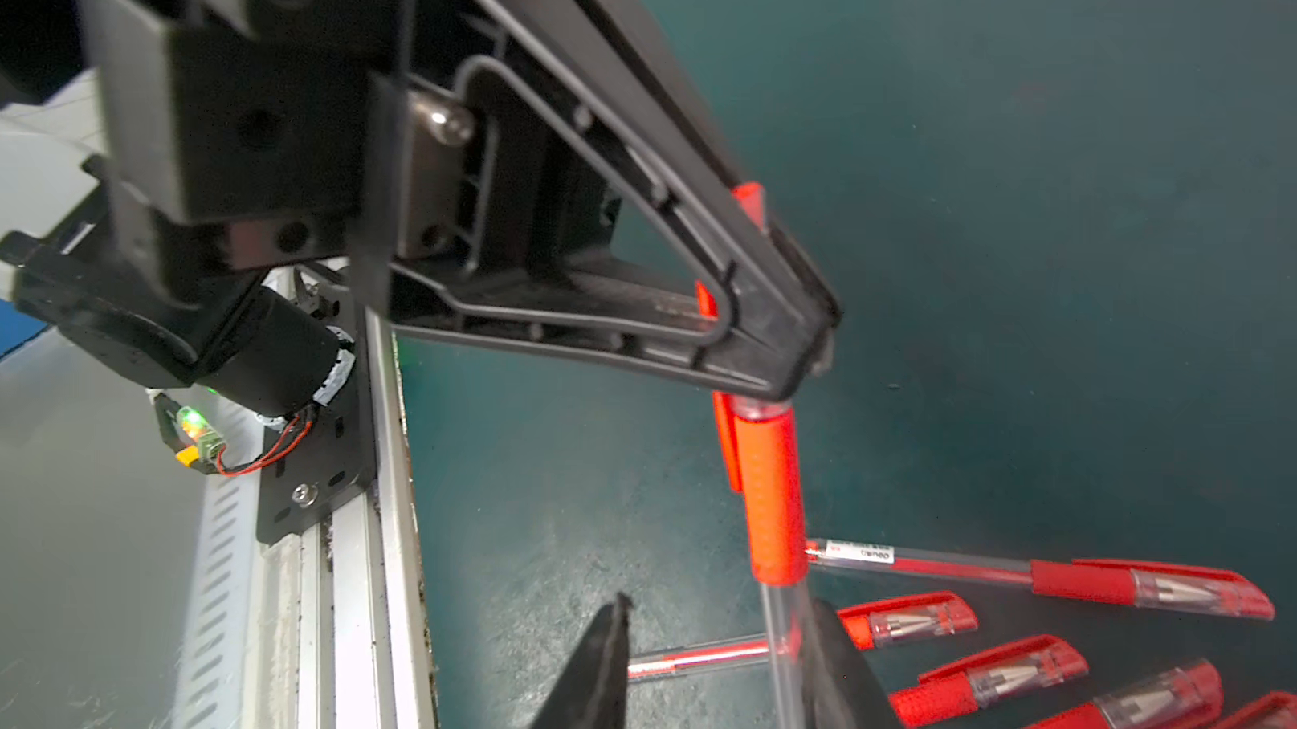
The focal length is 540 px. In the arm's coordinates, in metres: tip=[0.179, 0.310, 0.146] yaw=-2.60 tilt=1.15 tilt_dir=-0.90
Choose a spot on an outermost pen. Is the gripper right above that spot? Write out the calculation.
Outermost pen: at (1095, 579)
Spot straight below the gripper: (805, 714)
Gap right in the picture ≈ 0.105 m
Gap up in the picture ≈ 0.035 m
Picture right, in the arm's axes = (cos(yaw), sin(yaw)) = (cos(-2.60), sin(-2.60)) = (-0.857, -0.516)
Picture up, in the arm's axes = (-sin(yaw), cos(yaw)) = (0.516, -0.857)
Move = gap right · picture right + gap up · picture up = 0.105 · (-0.857, -0.516) + 0.035 · (0.516, -0.857) = (-0.072, -0.084) m
New position = tip + move = (0.179, 0.310) + (-0.072, -0.084) = (0.107, 0.226) m
Length of the move = √((-0.072)² + (-0.084)²) = 0.111 m
Lined up (within 0.02 m)? 0.111 ≥ 0.02, so no
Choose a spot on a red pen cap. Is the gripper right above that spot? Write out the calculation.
Red pen cap: at (919, 616)
Spot straight below the gripper: (805, 714)
Gap right in the picture ≈ 0.044 m
Gap up in the picture ≈ 0.027 m
Picture right, in the arm's axes = (cos(yaw), sin(yaw)) = (cos(-2.60), sin(-2.60)) = (-0.857, -0.516)
Picture up, in the arm's axes = (-sin(yaw), cos(yaw)) = (0.516, -0.857)
Move = gap right · picture right + gap up · picture up = 0.044 · (-0.857, -0.516) + 0.027 · (0.516, -0.857) = (-0.024, -0.046) m
New position = tip + move = (0.179, 0.310) + (-0.024, -0.046) = (0.155, 0.264) m
Length of the move = √((-0.024)² + (-0.046)²) = 0.052 m
Lined up (within 0.02 m)? 0.052 ≥ 0.02, so no
